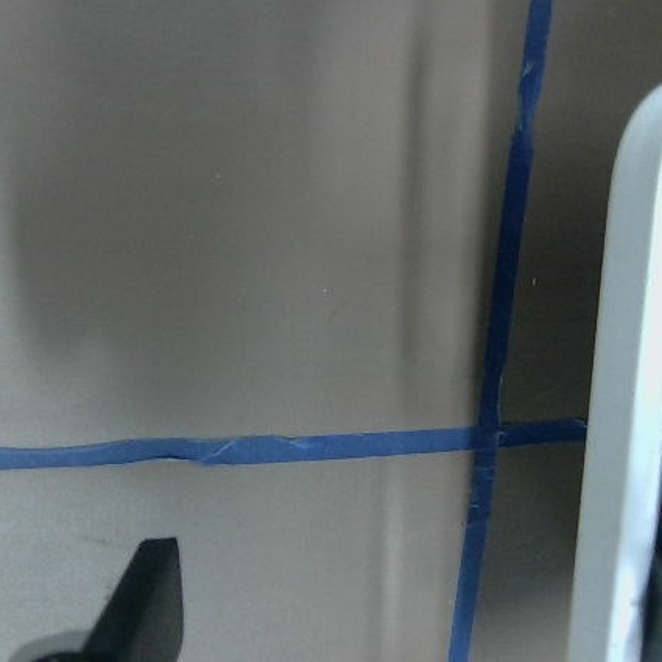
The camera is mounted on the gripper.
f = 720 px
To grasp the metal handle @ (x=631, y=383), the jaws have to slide right.
